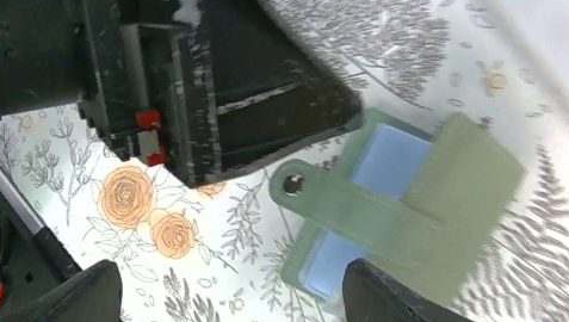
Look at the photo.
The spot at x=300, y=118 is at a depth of 196 millimeters.
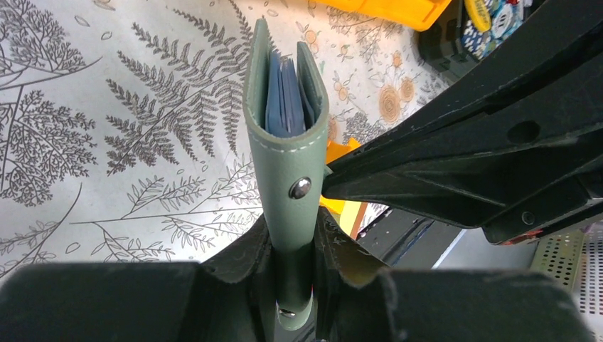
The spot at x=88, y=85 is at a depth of 168 millimeters.
